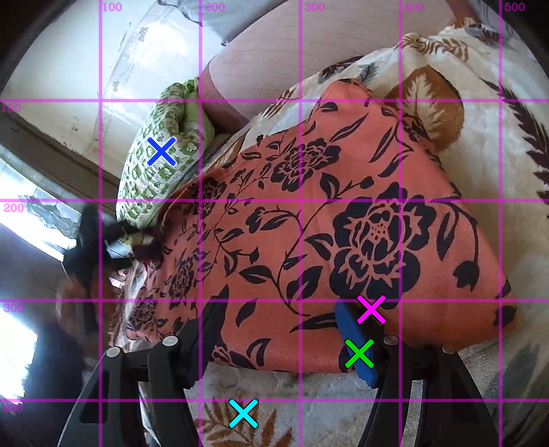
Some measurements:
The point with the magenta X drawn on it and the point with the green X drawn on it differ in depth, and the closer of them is the point with the green X drawn on it.
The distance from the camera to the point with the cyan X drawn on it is 13.2 cm.
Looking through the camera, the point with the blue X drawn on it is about 42.1 cm away.
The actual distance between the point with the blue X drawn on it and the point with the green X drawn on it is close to 53.9 cm.
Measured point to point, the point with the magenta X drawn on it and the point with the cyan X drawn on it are 13.6 cm apart.
